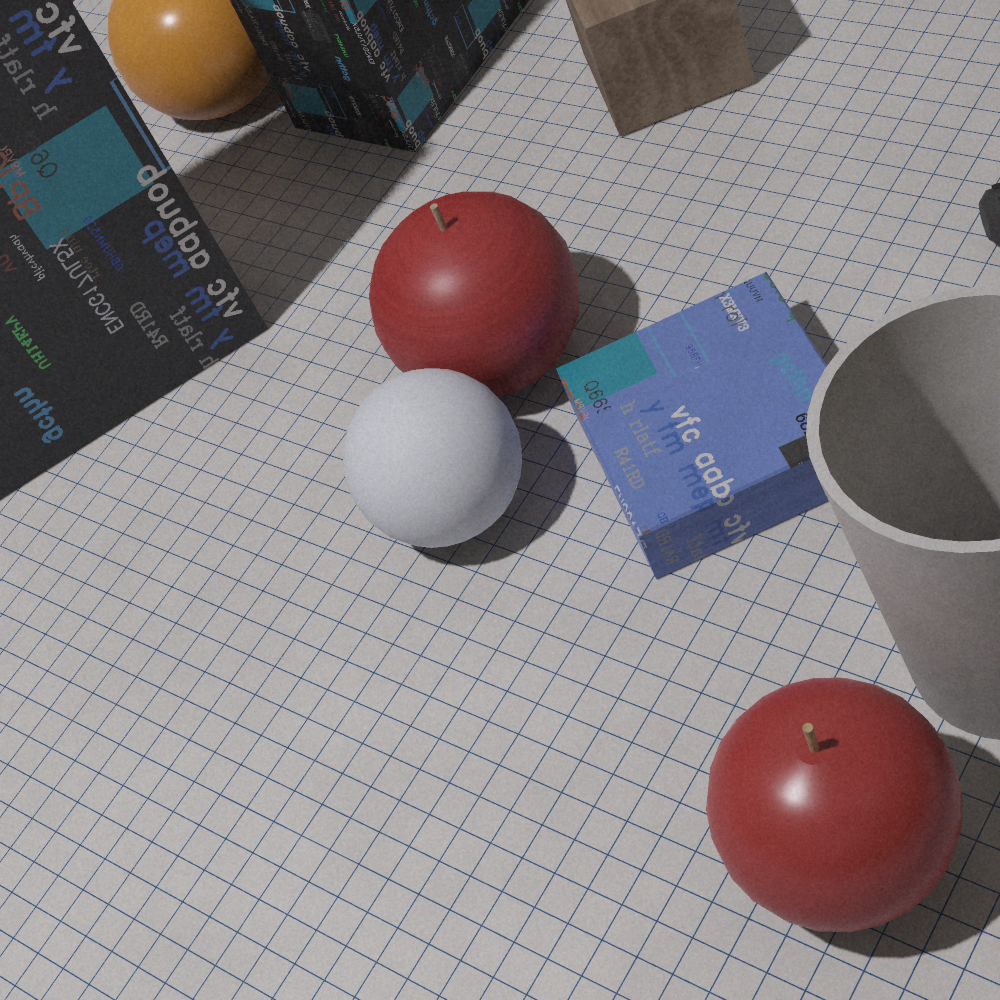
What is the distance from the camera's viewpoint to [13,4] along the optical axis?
0.534 meters

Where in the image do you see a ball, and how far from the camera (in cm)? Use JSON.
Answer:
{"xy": [432, 457], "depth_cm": 53.0}

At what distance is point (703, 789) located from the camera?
493 mm

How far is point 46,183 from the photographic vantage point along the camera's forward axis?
576mm

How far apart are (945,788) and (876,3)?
0.353 metres

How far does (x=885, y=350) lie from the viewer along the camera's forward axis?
436 mm

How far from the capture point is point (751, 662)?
0.513m

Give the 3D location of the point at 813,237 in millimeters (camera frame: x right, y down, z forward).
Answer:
(108, -90, 605)

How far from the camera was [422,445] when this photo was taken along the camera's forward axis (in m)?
0.530

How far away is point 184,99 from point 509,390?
8.81 inches

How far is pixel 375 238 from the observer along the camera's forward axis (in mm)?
672

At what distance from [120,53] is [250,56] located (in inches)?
2.08

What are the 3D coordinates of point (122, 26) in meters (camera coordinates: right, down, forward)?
(-0.151, -0.190, 0.706)

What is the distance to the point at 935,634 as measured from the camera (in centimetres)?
43.0

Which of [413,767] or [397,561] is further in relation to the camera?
[397,561]

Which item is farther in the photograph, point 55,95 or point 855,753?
point 55,95

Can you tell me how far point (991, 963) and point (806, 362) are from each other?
0.623 feet

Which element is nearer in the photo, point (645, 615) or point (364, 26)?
point (645, 615)
